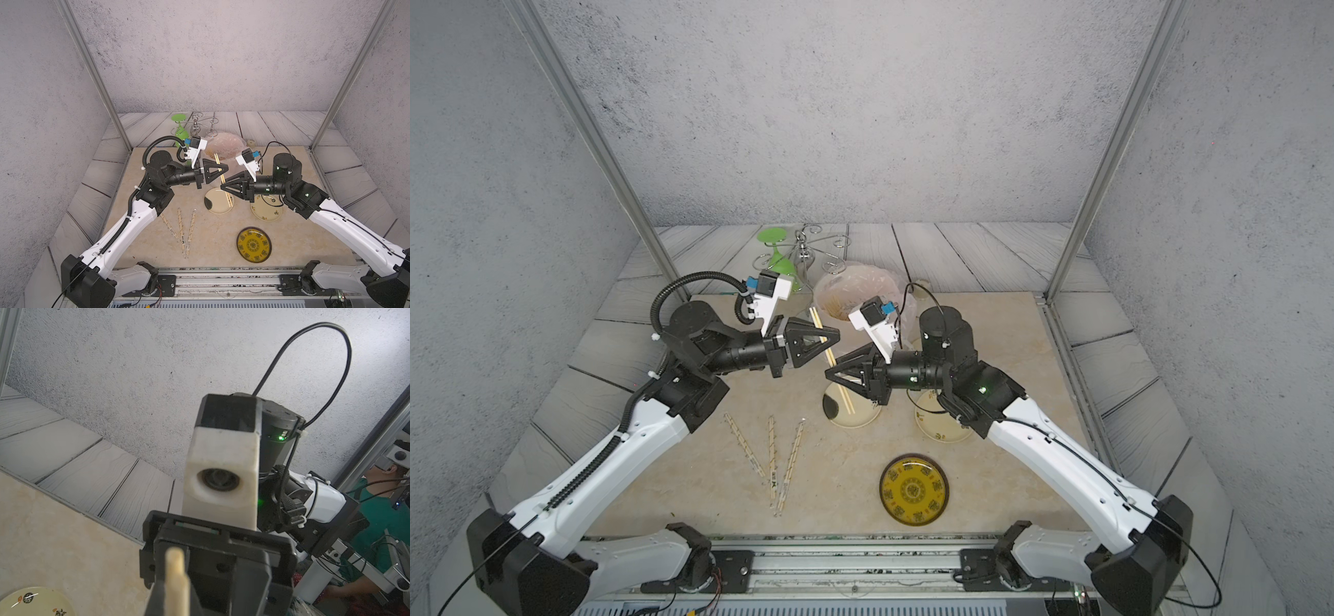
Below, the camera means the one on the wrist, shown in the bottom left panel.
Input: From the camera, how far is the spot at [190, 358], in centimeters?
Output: Roughly 62.8 cm.
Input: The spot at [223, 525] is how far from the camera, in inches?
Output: That's 6.4 in.
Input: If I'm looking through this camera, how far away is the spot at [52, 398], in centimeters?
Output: It's about 63.4 cm away.
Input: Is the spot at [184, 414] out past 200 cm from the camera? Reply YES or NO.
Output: NO
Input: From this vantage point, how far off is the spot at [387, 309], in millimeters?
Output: Depth: 625 mm.
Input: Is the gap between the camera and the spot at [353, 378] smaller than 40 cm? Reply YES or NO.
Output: NO
